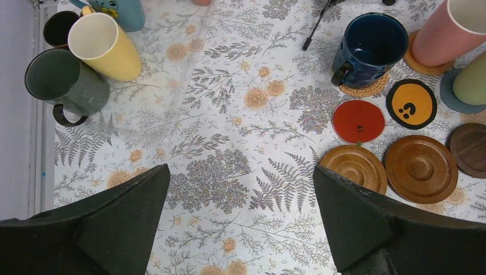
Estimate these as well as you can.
Q1. Sharing only one half of the picture, right or left, which half would mostly leave out the yellow cup seen at 88,43?
A1. right

Q2. If the camera pans steadily, which direction, left or right, makes the red coaster seen at 358,120 drop out of view soonest?
A2. left

Q3. When the gripper slides sideways to push the yellow cup seen at 88,43, which side of the gripper leads, left or right, from the camera's view?
A3. left

Q4. Which half of the photo could you skip when looking for the navy cup seen at 373,46, left or right?
A4. left

Q5. To move the navy cup seen at 373,46 toward the frame edge it is already nearest, should the wrist yaw left or right?
A5. left

